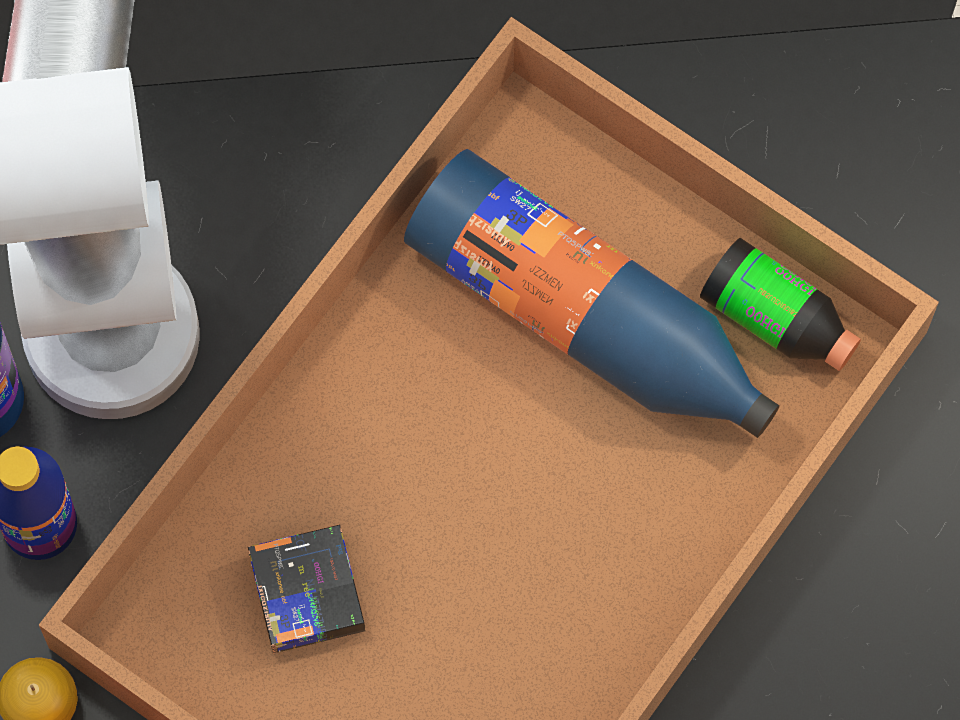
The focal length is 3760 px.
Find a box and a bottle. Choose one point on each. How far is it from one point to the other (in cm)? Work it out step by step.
Box: pixel (306, 589), depth ≈ 283.1 cm
Bottle: pixel (778, 306), depth ≈ 287.4 cm
Offset in the image plane ≈ 41.8 cm
Depth offset = 287.4 - 283.1 = 4.3 cm
Total distance = √(offset in the image plane² + depth offset²) = √(41.8² + 4.3²) = 42.0 cm
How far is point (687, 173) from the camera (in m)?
2.933
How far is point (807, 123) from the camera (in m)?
2.982
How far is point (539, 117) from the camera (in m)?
2.978
